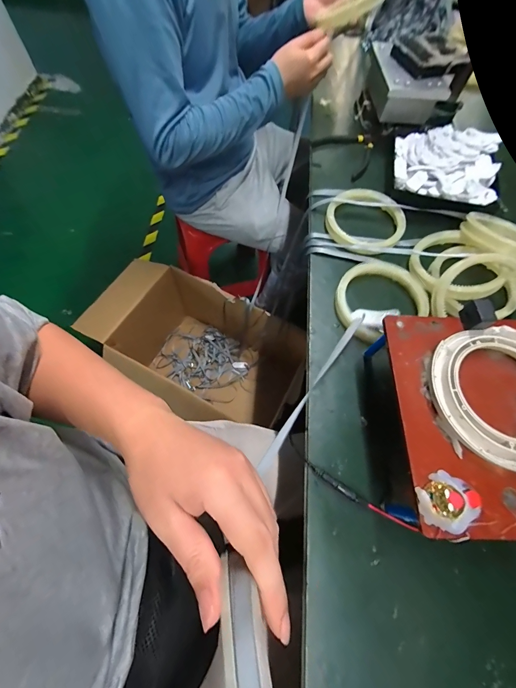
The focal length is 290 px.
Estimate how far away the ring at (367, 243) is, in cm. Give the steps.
Endpoints: (325, 221), (406, 221)
Real size ≈ 13.2 cm
Size in the image = 406 - 325 = 81 px
Depth = focal length × real size / size in the image = 290 × 13.2 / 81 = 47.3 cm
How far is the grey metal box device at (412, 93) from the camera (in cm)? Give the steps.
Endpoints: (366, 83), (450, 83)
Real size ≈ 16.3 cm
Size in the image = 450 - 366 = 84 px
Depth = focal length × real size / size in the image = 290 × 16.3 / 84 = 56.3 cm
